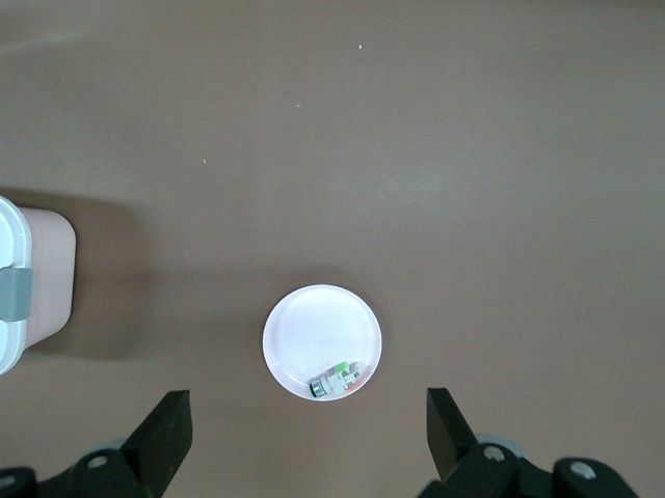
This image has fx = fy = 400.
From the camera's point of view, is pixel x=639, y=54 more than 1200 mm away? no
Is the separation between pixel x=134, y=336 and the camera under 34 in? yes
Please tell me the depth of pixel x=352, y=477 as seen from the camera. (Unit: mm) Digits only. 651
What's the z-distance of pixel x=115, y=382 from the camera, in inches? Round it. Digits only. 25
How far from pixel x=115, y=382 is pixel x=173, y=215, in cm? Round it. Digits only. 29
